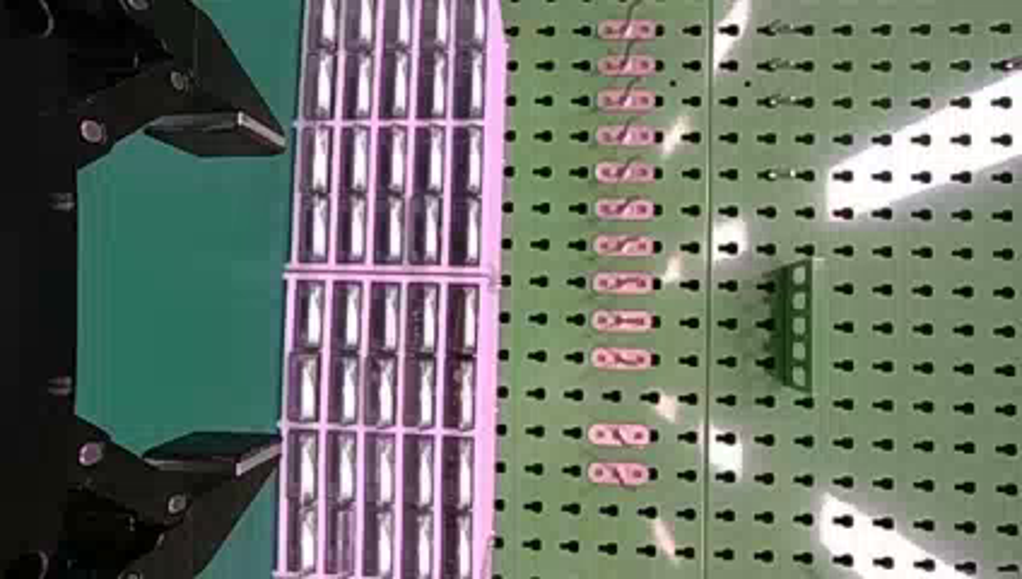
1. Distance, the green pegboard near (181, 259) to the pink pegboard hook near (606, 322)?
0.478 m.
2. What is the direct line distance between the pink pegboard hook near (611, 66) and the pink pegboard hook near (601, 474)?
0.543 m.
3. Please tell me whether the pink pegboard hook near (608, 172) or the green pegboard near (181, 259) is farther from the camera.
The pink pegboard hook.
